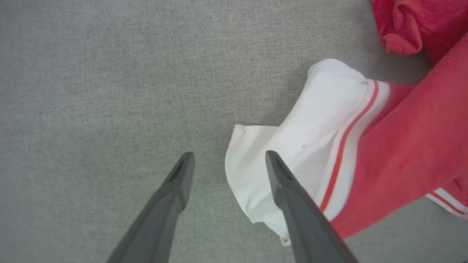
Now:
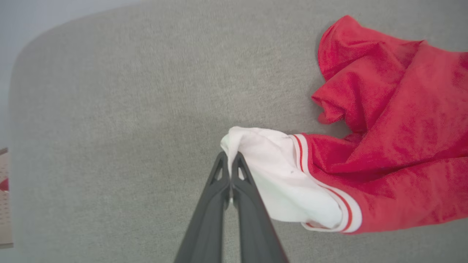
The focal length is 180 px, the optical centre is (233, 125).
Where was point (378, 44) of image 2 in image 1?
out of view
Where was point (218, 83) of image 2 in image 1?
out of view
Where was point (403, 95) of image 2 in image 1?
out of view
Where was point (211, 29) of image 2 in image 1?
out of view
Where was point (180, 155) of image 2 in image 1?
[155, 67]
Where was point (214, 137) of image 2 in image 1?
[205, 44]
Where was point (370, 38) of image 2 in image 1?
out of view
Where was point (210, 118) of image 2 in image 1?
[202, 18]
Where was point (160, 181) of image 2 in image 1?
[124, 101]
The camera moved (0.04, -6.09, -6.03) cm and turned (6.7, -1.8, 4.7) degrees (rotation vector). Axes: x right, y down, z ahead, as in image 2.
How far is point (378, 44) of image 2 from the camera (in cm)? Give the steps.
Match in image 1: out of view, so can't triangulate
Depth ~ 19.3 cm
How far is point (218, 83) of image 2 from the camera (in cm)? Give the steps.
Match in image 1: out of view, so can't triangulate
Depth ~ 22.6 cm
